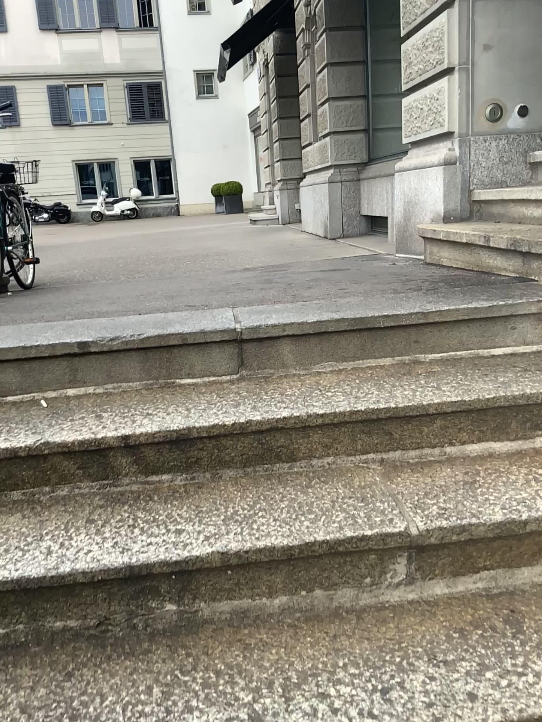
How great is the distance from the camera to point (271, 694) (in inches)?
46.4

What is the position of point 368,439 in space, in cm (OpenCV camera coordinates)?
(26, 21, 168)

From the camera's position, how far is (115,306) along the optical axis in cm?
237

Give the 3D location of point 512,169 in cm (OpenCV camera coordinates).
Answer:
(130, -104, 336)

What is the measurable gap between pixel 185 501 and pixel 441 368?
880 millimetres

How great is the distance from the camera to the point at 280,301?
2205mm

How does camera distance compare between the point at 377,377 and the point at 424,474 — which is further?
the point at 377,377

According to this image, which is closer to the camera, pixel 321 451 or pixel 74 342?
pixel 321 451

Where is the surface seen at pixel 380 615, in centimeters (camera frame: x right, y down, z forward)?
(24, 56, 138)

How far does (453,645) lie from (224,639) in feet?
1.53

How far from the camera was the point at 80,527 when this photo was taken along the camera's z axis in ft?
4.72

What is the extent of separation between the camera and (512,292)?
81.5 inches

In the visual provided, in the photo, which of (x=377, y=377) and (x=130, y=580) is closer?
(x=130, y=580)

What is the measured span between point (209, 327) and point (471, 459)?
0.84 metres

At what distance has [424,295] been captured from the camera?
6.92ft

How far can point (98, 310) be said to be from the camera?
2.34m

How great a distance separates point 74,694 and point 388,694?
601 millimetres

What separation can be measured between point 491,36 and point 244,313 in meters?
2.28

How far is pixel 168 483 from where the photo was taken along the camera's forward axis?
1631 millimetres

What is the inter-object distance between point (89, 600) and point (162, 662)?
21cm

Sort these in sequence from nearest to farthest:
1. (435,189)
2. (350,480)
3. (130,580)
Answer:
(130,580) < (350,480) < (435,189)

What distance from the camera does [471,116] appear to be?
3280mm

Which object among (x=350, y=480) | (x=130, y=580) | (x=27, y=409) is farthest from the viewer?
(x=27, y=409)
